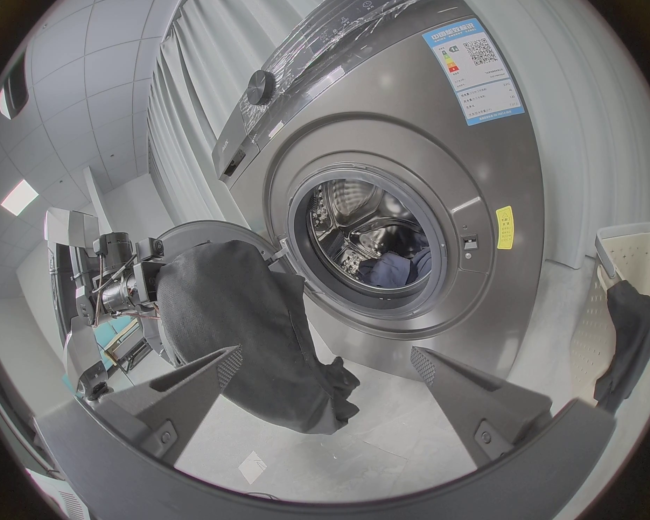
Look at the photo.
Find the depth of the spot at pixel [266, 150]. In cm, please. Looks like 29.1 cm.
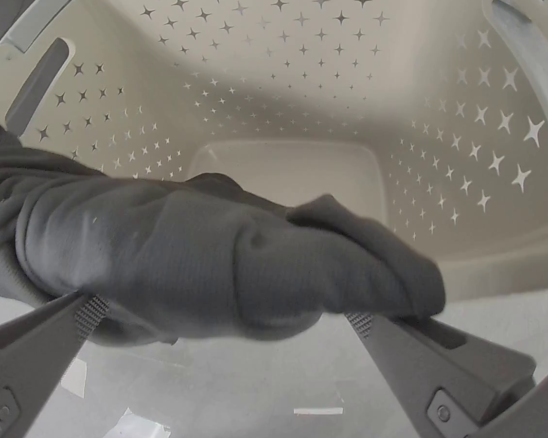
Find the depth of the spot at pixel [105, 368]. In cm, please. Looks like 35.9 cm.
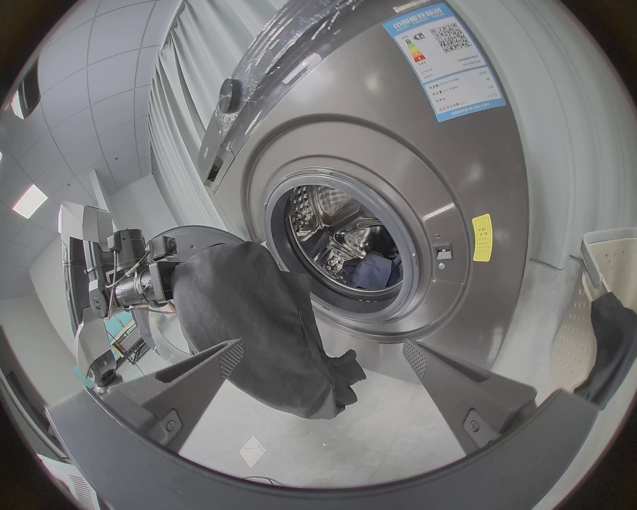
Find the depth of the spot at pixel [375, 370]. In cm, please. Looks like 48.5 cm.
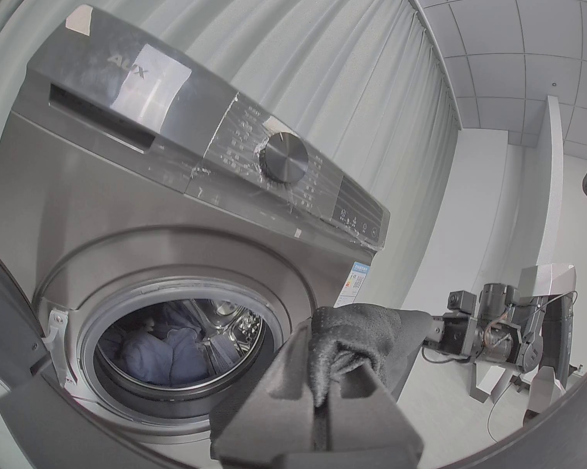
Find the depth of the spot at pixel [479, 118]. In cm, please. Looks like 172.1 cm.
